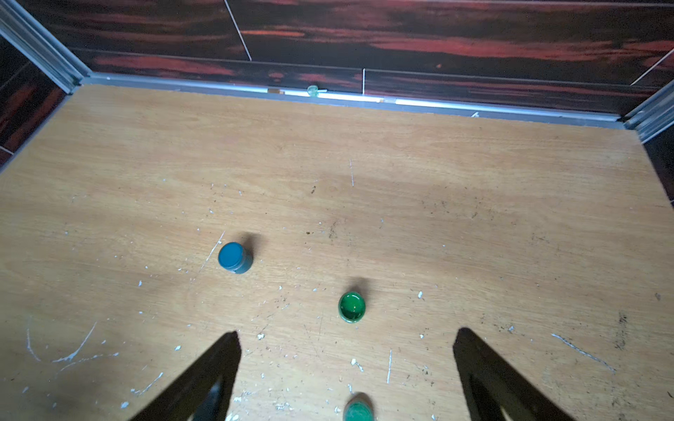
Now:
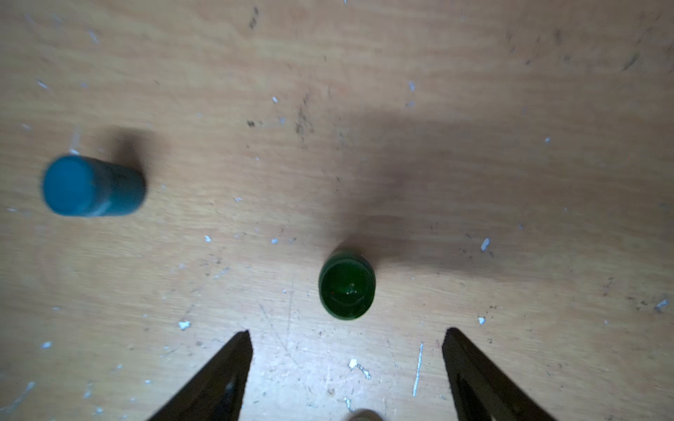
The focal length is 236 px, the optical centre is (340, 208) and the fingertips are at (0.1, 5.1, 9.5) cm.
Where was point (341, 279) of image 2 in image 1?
[349, 302]
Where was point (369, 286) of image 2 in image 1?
[363, 309]
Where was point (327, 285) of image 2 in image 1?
[343, 305]
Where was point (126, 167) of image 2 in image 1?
[248, 250]
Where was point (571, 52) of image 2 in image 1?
[449, 210]
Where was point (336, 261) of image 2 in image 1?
[347, 295]
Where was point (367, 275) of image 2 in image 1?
[362, 303]
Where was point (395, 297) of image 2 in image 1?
[376, 321]
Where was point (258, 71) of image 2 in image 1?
[313, 210]
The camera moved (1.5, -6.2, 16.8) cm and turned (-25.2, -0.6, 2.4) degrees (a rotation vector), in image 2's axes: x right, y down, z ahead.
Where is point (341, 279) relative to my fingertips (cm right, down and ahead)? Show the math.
Match in image 1: (349, 302)
Lens distortion: small, but non-square pixels can throw off triangulation
Depth by eye ~ 12.6 cm
Right of the camera ~ 0.0 cm
Down from the camera ~ 3.5 cm
Offset = (right, down, depth) - fingertips = (0.0, 3.5, 12.6) - (0.1, 5.1, 9.5) = (-0.1, -1.6, 3.1) cm
Between the fingers? no
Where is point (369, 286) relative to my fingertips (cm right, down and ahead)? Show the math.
Match in image 1: (363, 309)
Lens distortion: small, but non-square pixels can throw off triangulation
Depth by eye ~ 12.3 cm
Right of the camera ~ 1.5 cm
Down from the camera ~ 3.8 cm
Offset = (right, down, depth) - fingertips = (1.5, 3.8, 12.3) - (0.1, 5.1, 9.5) = (1.4, -1.3, 2.8) cm
Between the fingers? no
